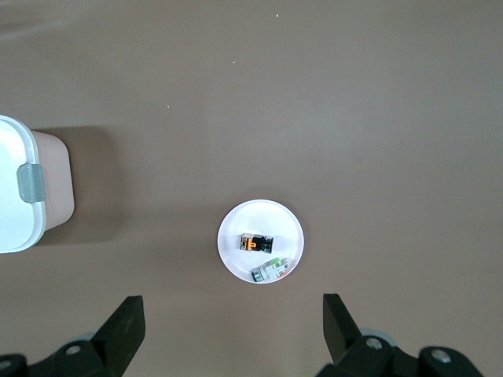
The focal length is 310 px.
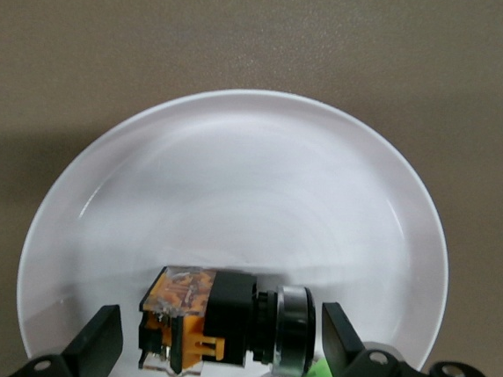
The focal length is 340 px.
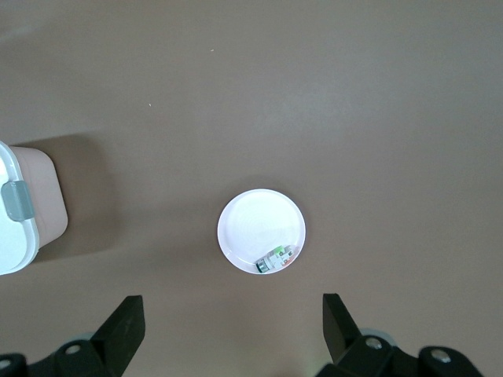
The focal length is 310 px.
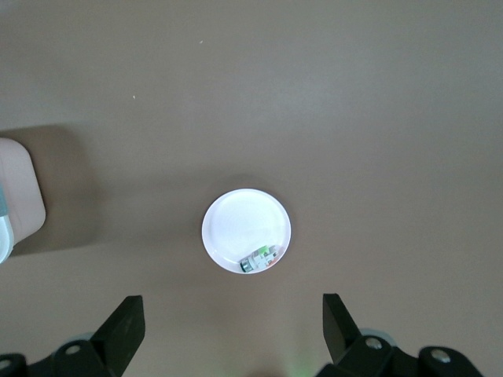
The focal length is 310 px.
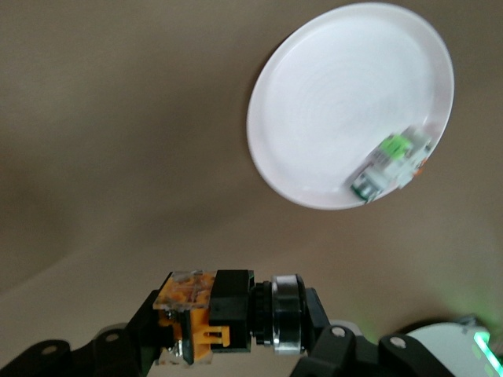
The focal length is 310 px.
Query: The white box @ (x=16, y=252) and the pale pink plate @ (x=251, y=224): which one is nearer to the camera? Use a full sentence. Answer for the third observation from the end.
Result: Of the white box @ (x=16, y=252) and the pale pink plate @ (x=251, y=224), the shallower in depth is the white box.
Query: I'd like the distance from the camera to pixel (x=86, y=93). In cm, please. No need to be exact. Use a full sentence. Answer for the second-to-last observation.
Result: The distance between the camera and pixel (x=86, y=93) comes out to 59cm.
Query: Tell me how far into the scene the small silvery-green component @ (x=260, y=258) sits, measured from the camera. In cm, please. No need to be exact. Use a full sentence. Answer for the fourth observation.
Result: The camera sees the small silvery-green component @ (x=260, y=258) at a depth of 63cm.
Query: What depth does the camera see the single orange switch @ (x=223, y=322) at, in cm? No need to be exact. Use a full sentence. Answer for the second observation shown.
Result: The single orange switch @ (x=223, y=322) lies at roughly 13cm from the camera.
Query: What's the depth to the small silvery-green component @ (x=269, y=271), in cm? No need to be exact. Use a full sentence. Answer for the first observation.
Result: The depth at the small silvery-green component @ (x=269, y=271) is 64cm.
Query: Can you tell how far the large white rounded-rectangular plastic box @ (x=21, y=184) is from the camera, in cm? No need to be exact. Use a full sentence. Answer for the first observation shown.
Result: The camera sees the large white rounded-rectangular plastic box @ (x=21, y=184) at a depth of 51cm.
